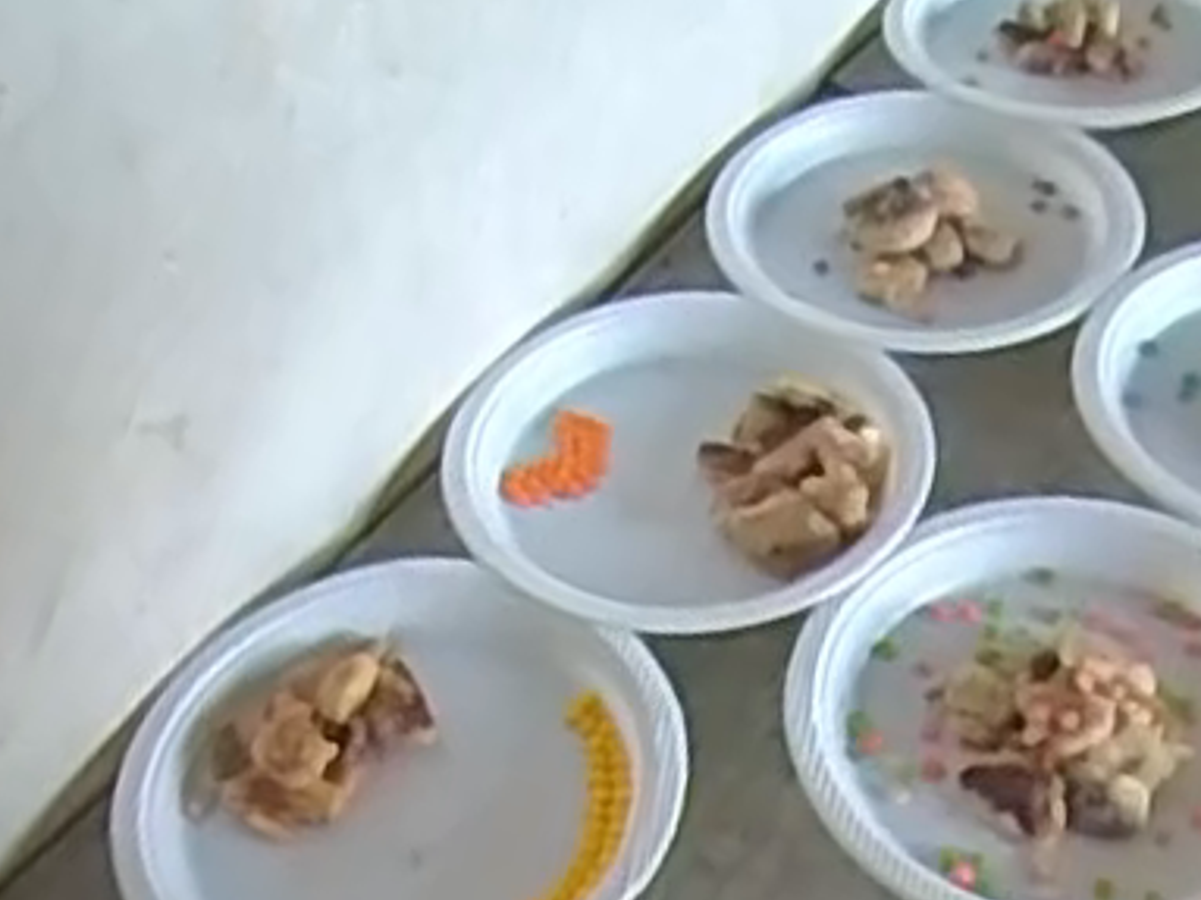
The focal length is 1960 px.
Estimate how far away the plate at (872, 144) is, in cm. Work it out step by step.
Edges: (722, 168), (1128, 271)
True span ~ 20.6 cm
Span in the image = sqrt((1128 - 722)**2 + (271 - 168)**2) = 419 px
Distance from the camera = focal length * true span / span in the image = 1960 * 20.6 / 419 = 96.4 cm
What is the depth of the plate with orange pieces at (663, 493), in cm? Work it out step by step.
Edges: (438, 465), (937, 462)
True span ~ 21.6 cm
Span in the image = sqrt((937 - 438)**2 + (465 - 462)**2) = 499 px
Distance from the camera = focal length * true span / span in the image = 1960 * 21.6 / 499 = 84.8 cm
